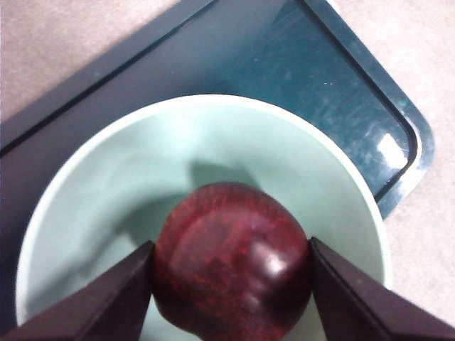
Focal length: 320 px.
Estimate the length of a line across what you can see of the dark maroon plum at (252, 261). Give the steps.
True size ≈ 5.2 cm
Endpoints: (153, 261), (310, 261)
Apparent size = 310 - 153 = 157 px
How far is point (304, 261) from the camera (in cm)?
10.6
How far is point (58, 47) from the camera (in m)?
0.163
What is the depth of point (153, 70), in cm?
16.9
